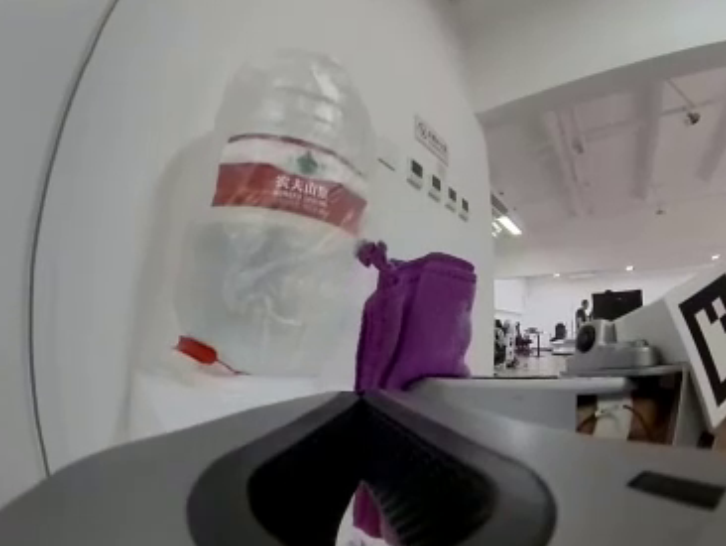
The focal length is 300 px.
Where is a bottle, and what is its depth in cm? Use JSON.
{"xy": [266, 296], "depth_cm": 30.7}
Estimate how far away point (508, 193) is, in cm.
500.8
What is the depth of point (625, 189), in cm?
420.1
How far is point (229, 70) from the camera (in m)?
0.543
